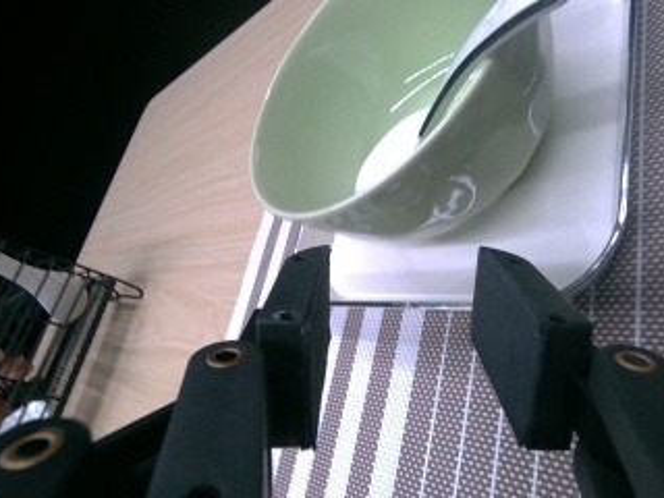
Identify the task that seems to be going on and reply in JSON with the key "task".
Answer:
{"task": "handling tableware on a table"}
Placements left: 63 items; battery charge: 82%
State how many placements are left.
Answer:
63 items
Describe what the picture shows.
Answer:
A black two-fingered gripper is open in front of a light green bowl with a utensil in it, above a white tray on a striped mat, with a black wire rack off to the left.
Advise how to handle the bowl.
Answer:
Grip the rim gently, keep it steady
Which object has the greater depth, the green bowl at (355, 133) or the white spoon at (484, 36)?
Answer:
the green bowl
